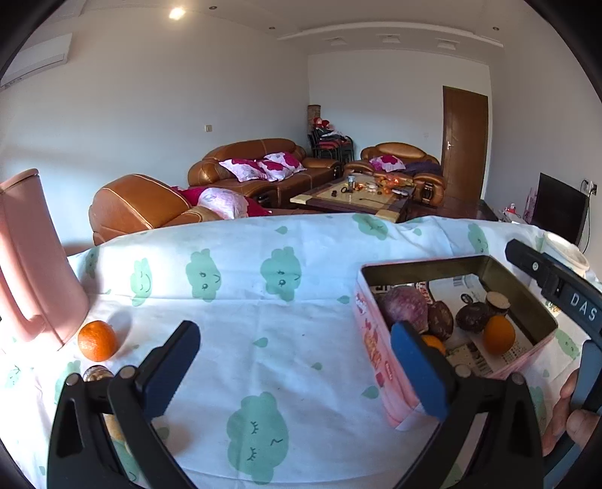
what's the real distance the spot at pixel column 295, row 108 to the spot at pixel column 288, row 87 Answer: Roughly 1.5ft
I want to know how far the spot at pixel column 240, row 415 is from the camera. Answer: Roughly 0.4ft
Need the farther of the spot at pixel column 288, row 87 and the spot at pixel column 233, row 82 from the camera. Answer: The spot at pixel column 288, row 87
Tell me the distance from the camera to the spot at pixel column 269, row 319. Answer: Roughly 0.7ft
Does the spot at pixel column 400, row 83 sit beyond the 4ft mark from the camera? Answer: Yep
I'd like to know the distance between the spot at pixel column 400, row 83 and the spot at pixel column 233, row 82. Answer: Roughly 9.5ft
Depth estimate for the spot at pixel column 295, row 108, please. Answer: Roughly 11.9ft
So how far away from us is the spot at pixel column 471, row 192 in this picture? Answer: Roughly 10.6ft
